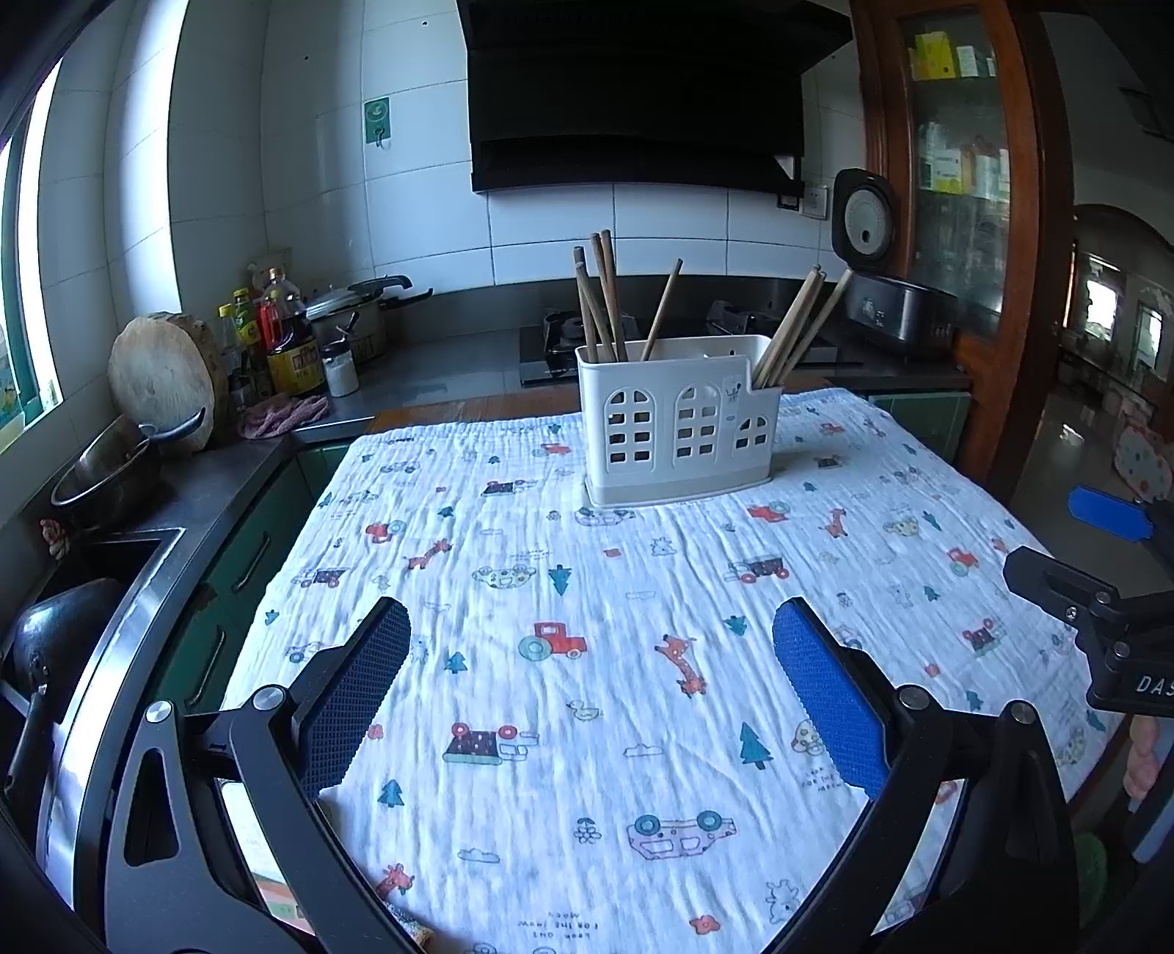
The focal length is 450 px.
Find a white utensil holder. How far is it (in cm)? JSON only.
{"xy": [679, 425], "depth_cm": 39.5}
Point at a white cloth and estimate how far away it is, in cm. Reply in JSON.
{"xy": [658, 707], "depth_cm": 24.8}
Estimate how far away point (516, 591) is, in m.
0.338
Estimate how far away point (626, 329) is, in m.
0.918
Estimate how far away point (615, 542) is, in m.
0.387
